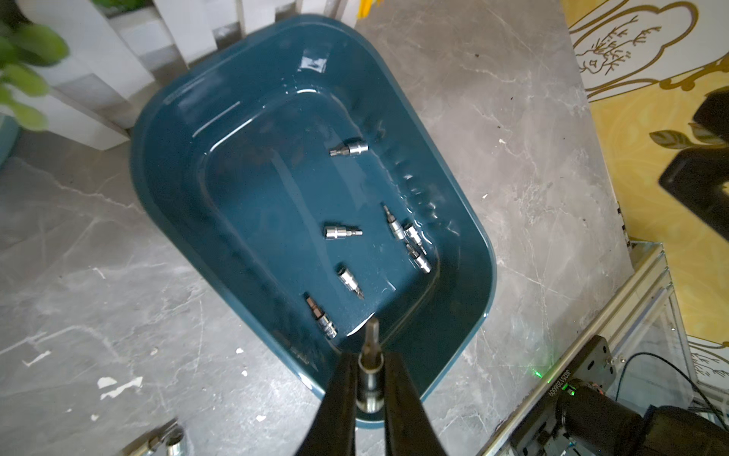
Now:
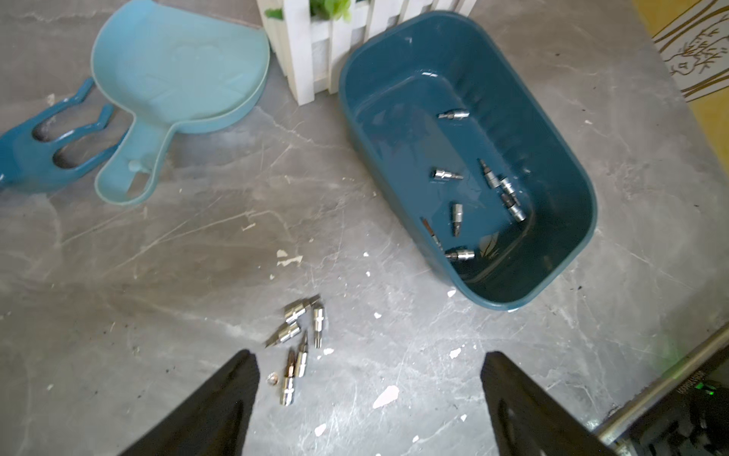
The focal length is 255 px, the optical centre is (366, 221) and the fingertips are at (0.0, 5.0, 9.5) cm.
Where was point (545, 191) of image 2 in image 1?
[449, 240]
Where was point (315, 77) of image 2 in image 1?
[111, 115]
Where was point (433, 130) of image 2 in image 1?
[323, 172]
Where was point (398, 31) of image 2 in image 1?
[242, 52]
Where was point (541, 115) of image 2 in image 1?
[437, 158]
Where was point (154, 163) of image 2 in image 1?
out of view
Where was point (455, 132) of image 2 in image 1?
[352, 171]
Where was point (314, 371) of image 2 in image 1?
out of view
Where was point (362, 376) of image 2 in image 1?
out of view
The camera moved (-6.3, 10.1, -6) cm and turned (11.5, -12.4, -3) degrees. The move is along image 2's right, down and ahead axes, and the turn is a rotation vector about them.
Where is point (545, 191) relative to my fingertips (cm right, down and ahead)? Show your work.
In image 1: (449, 240)
Lens distortion: small
With the camera's turn undone = (449, 240) rotated by (-11.5, 12.4, 3) degrees = (518, 305)
Parallax in y = 305 − 191 = 114 px
Pixels from centre = 305 − 221 = 84 px
Depth = (focal length × move down − pixels from centre × move ahead) ÷ parallax = (255 × 10.1 − 84 × (-6)) ÷ 114 = (2575.5 − (-504)) ÷ 114 = 3079.5 ÷ 114 = 27.0 cm
Right of the camera ≈ 19.0 cm
Down from the camera ≈ -3.0 cm
From the fingertips = (right, down, depth) − fingertips = (19.0, -3.0, 27.0) − (0.0, 5.0, 9.5) = (19.0, -8.0, 17.5) cm
Would closing now pinch that exact spot? no
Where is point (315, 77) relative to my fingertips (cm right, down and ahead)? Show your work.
In image 1: (111, 115)
Lens distortion: small
With the camera's turn undone = (111, 115) rotated by (-11.5, 12.4, 3) degrees = (216, 174)
Parallax in x = 216 − 315 = -99 px
Pixels from centre = 216 − 366 = -150 px
Depth = (focal length × move right − pixels from centre × move ahead) ÷ parallax = (255 × (-6.3) − (-150) × (-6)) ÷ (-99) = (-1606.5 − 900) ÷ (-99) = -2506.5 ÷ (-99) = 25.3 cm
Right of the camera ≈ -5.1 cm
Down from the camera ≈ -13.4 cm
From the fingertips = (right, down, depth) − fingertips = (-5.1, -13.4, 25.3) − (0.0, 5.0, 9.5) = (-5.1, -18.4, 15.8) cm
Would closing now pinch that exact spot? no
